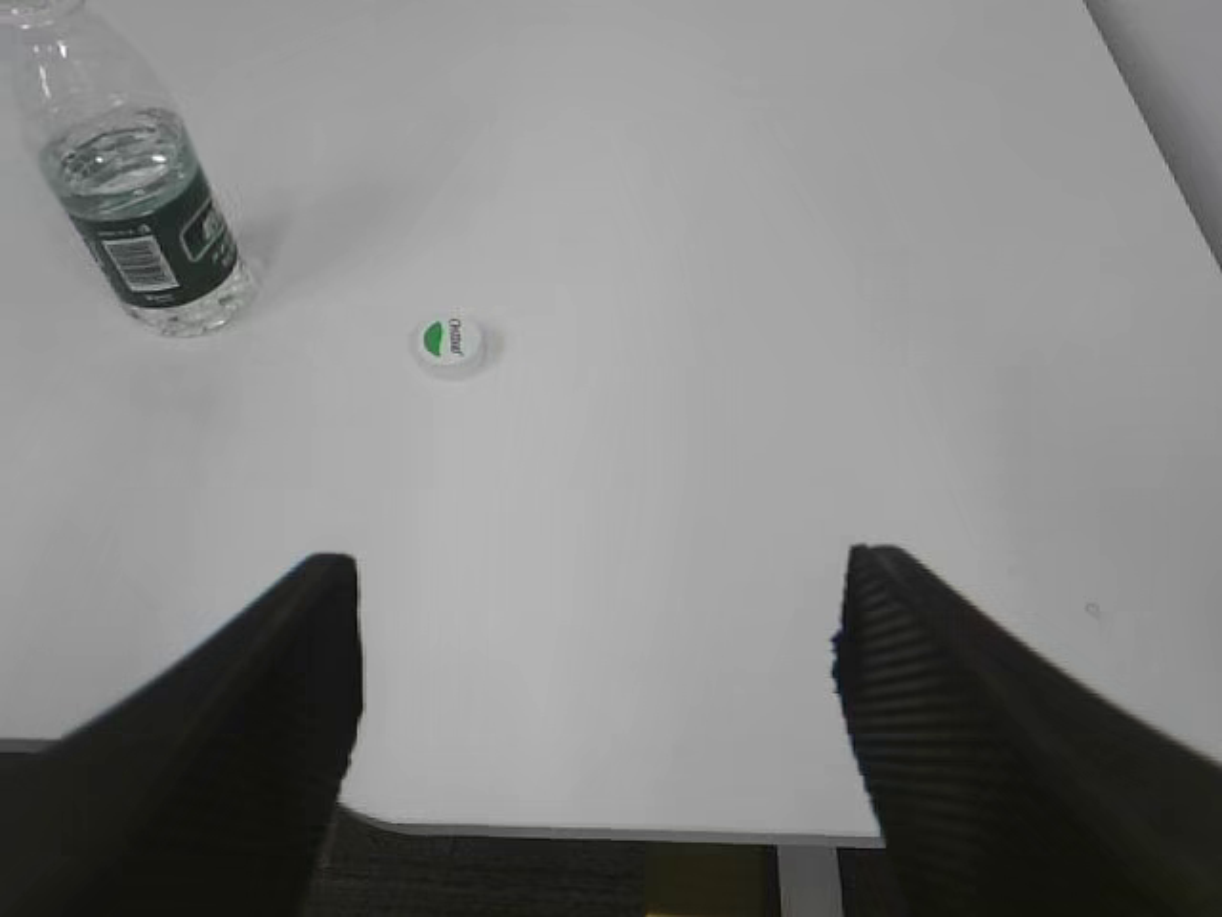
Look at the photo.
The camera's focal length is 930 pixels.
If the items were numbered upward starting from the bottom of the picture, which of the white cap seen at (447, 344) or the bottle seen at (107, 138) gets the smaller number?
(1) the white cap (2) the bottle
(1) the white cap
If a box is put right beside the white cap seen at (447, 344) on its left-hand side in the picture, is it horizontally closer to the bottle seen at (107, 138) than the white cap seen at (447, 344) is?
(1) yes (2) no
(1) yes
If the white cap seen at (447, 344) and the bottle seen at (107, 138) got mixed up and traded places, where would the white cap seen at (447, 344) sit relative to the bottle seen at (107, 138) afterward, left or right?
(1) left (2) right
(1) left
